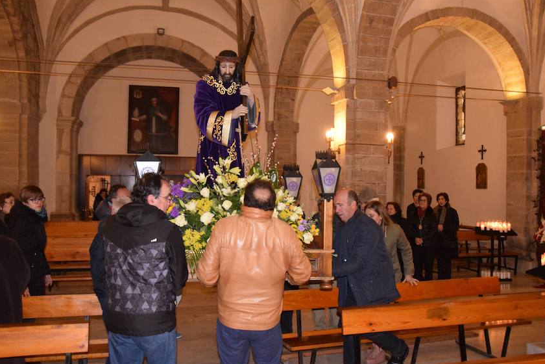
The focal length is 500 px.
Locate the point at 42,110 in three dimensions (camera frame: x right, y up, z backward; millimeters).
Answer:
(-6603, 2039, -14338)

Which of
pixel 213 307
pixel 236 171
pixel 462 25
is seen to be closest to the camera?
pixel 236 171

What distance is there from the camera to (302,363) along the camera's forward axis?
447cm

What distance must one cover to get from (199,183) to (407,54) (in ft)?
44.5

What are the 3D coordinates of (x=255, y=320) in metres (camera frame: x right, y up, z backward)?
(-0.10, -0.80, -2.92)

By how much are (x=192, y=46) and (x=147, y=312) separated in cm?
1365

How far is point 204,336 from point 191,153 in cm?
1295

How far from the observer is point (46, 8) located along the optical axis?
43.9 ft

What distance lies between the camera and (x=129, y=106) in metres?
17.7

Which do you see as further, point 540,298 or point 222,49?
point 222,49

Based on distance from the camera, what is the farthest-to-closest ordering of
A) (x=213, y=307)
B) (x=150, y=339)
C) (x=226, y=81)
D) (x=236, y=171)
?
(x=213, y=307) → (x=226, y=81) → (x=236, y=171) → (x=150, y=339)

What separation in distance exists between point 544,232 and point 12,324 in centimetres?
711

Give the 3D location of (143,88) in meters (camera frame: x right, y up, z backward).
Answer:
(-4.62, 3.36, -17.92)

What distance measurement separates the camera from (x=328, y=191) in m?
3.90

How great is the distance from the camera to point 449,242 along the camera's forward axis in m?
8.56

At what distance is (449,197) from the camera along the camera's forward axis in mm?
14814

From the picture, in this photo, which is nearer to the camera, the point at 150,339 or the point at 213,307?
the point at 150,339

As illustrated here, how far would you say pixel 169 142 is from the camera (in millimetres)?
18031

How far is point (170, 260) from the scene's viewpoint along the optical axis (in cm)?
284

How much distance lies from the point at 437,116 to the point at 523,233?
518 cm

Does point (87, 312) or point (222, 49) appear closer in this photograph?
point (87, 312)

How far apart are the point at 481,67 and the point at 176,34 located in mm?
8911

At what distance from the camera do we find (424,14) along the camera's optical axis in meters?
11.0
